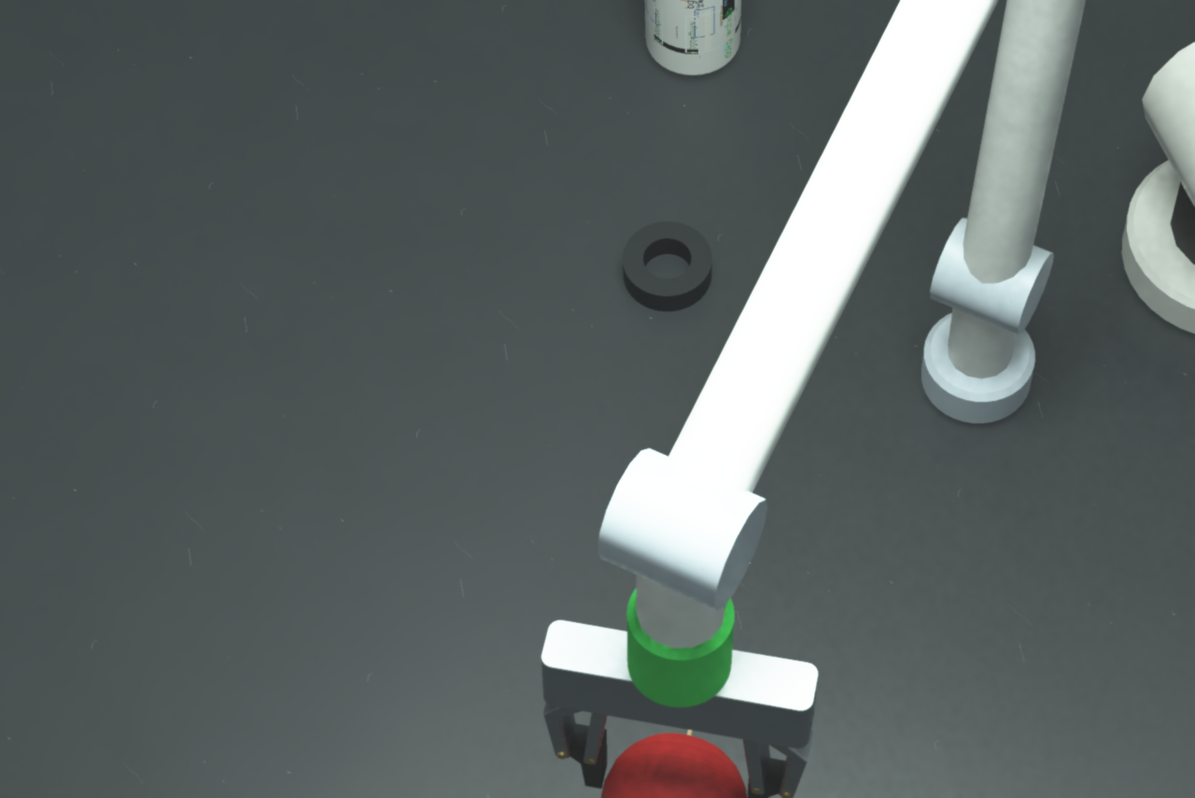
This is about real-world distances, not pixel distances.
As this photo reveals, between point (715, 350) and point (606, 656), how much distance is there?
20.84 inches

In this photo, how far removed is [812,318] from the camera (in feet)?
4.328

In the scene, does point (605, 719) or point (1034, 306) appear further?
point (1034, 306)

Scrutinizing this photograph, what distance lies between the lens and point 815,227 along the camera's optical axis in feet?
4.356

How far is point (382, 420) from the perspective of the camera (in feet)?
6.222

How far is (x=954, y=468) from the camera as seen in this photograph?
1.866 m

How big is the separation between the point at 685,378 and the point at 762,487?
9.4 cm

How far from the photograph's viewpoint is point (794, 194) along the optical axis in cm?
197.8

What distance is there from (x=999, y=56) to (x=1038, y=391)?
330 millimetres

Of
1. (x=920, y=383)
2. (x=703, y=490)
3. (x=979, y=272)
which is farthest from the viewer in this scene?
(x=920, y=383)

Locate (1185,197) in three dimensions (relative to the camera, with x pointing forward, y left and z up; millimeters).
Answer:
(1866, -375, 128)

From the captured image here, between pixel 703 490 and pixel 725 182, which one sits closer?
pixel 703 490

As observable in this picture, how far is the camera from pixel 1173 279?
1892 mm

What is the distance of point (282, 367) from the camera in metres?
1.920

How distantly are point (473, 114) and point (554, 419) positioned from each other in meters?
0.252

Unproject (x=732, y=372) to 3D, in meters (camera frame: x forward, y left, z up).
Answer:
(1.314, -0.061, 0.012)

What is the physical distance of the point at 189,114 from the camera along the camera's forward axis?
2.027 meters

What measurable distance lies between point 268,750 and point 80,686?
0.127m

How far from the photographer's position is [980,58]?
2.032m

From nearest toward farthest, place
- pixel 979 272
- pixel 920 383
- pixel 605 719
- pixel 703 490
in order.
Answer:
pixel 703 490 < pixel 605 719 < pixel 979 272 < pixel 920 383

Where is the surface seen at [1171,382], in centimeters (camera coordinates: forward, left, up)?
(189.3, -37.2, 1.1)

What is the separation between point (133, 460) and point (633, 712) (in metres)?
0.566
